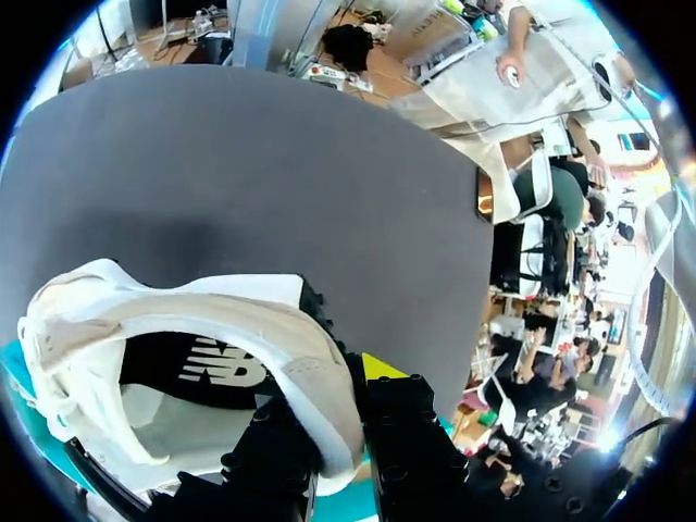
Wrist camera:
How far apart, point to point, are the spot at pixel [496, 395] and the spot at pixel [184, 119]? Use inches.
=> 78.6 inches
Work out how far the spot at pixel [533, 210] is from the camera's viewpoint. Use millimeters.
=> 1054 millimeters
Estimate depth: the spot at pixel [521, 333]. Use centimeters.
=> 159.0 centimeters
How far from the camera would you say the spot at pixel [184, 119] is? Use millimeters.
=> 254 millimeters
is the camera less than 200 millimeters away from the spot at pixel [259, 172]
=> No
